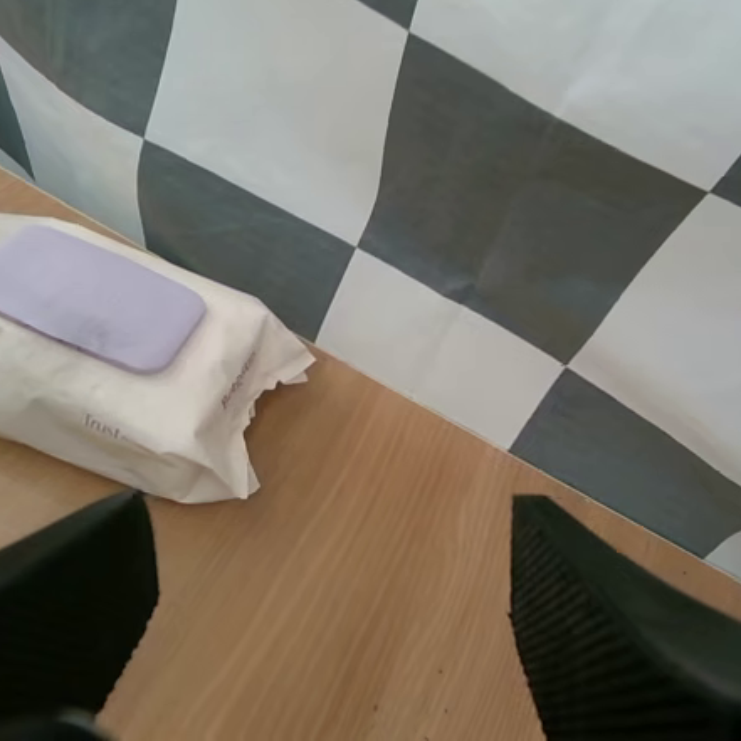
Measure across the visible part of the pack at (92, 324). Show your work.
Real size ≈ 12.5 cm
Endpoints: (50, 454), (120, 243)
Size in pixels = √((120 - 50)² + (454 - 243)²) = 222 px
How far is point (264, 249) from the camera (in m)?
0.45
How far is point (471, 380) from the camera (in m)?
0.45
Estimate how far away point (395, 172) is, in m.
0.37
